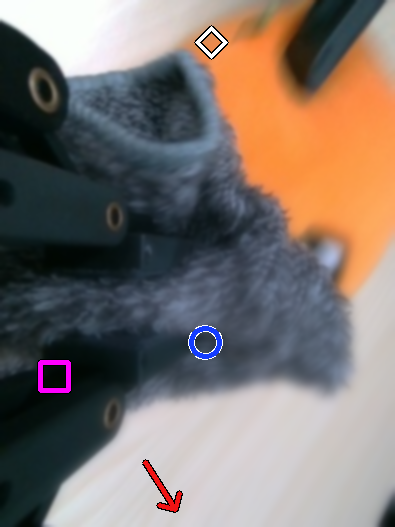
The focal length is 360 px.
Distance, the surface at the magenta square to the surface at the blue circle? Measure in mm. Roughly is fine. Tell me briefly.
Looks like 41 mm.
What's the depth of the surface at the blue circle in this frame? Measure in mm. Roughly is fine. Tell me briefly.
It's 98 mm away.
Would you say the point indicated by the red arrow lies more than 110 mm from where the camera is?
Yes
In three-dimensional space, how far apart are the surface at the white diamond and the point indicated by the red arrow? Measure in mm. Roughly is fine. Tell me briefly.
They're about 256 mm apart.
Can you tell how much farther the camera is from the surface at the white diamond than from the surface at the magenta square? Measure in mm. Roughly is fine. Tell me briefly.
My estimate is 109 mm.
